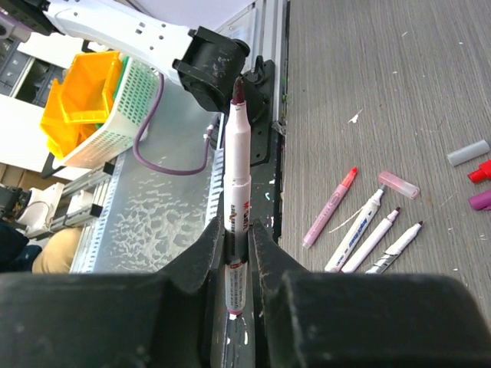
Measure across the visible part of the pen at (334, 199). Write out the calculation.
Real span ≈ 10.6 cm
Opposite edges: (304, 247), (356, 167)
Apparent span = √((356 − 304)² + (247 − 167)²) = 95 px
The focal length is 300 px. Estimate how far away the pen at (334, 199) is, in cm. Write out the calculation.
Depth = focal length × real span / apparent span = 300 × 10.6 / 95 = 33.5 cm
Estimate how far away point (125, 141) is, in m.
0.718
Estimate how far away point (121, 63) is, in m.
0.731
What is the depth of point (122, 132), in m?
0.679
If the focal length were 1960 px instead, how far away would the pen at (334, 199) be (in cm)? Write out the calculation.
Depth = focal length × real span / apparent span = 1960 × 10.6 / 95 = 218.7 cm
